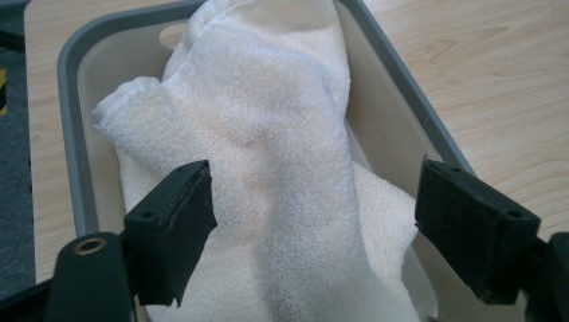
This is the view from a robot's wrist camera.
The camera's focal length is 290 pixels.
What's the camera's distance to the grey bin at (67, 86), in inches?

6.4 inches.

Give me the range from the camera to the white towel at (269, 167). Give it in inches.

6.0 inches.

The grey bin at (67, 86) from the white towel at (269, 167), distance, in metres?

0.124 metres.

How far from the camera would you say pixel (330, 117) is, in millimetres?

146 millimetres.

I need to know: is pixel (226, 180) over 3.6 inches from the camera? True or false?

True.

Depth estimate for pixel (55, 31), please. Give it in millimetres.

289 millimetres.

